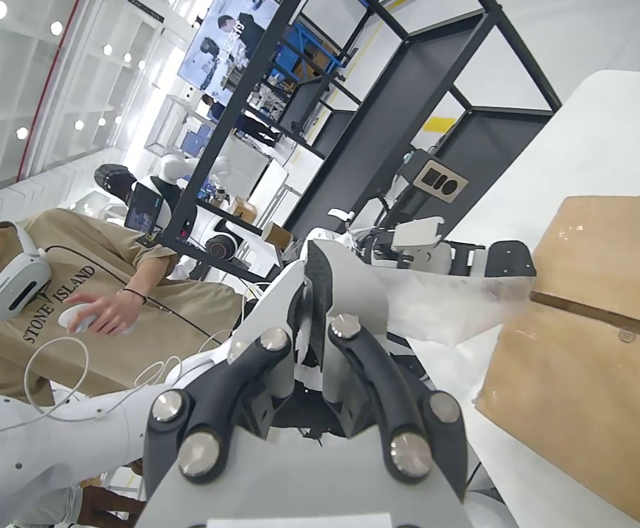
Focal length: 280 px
Does the box @ <599, 349> sit beyond the 410 mm mark from the camera? (Y/N)
=> N
What's the range from the camera to point <570, 317>, in millimeters? Reply in plain English.
=> Somewhere near 243 mm.
Which is farther out, point <629, 342> or point <551, 268>? Reply in plain English.
=> That would be point <551, 268>.
Estimate the camera's range to point <71, 68>. In millimeters, please. Reply in plain English.
=> That's 3720 mm.
Point <440, 519> and point <51, 305>: how much farther off is the second one, in millimeters? Reply in plain English.
=> Point <51, 305> is 598 mm farther back.
How much is the distance from point <150, 303> to the box @ <599, 349>, in millimeters? Reply in plain English.
=> I get 818 mm.
